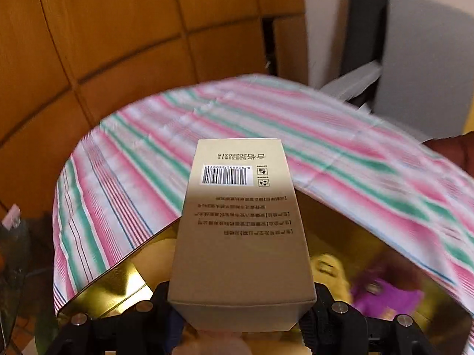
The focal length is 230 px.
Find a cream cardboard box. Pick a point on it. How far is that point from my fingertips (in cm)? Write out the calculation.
Where the fingertips would meet: at (242, 266), depth ≈ 12.9 cm
Cream cardboard box: at (241, 266), depth ≈ 7.6 cm
Ahead = object depth - fingertip depth = 7.6 - 12.9 = -5.3 cm
Right of the fingertips ≈ -0.1 cm
Down from the fingertips ≈ -1.5 cm
Straight-line distance = √(ahead² + right² + down²) = √((-5.3)² + (-0.1)² + (-1.5)²) = 5.5 cm
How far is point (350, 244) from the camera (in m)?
0.19
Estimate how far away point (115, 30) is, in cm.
42.7
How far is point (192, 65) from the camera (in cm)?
67.8
